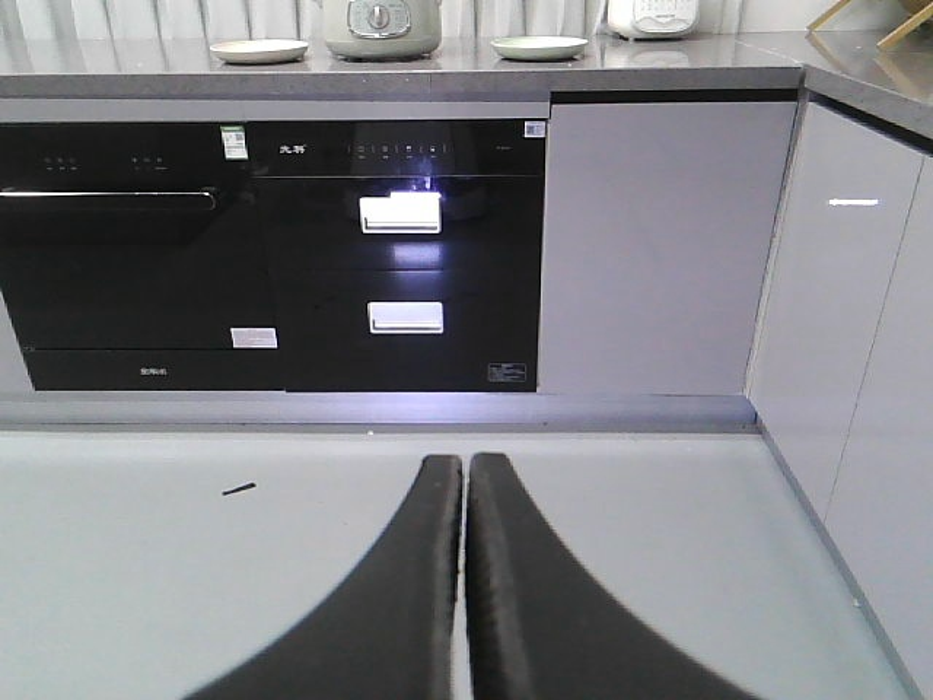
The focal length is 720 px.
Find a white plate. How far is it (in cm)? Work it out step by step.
Location: (513, 47)
Edges: (494, 48), (583, 48)
Size in the image = 583 − 494 = 89 px
Actual size ≈ 17.5 cm
Depth = focal length × actual size ÷ size in the image = 720 × 17.5 ÷ 89 = 141.6 cm
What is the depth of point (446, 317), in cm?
158.8
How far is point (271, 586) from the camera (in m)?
1.294
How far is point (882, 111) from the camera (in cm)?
104.3
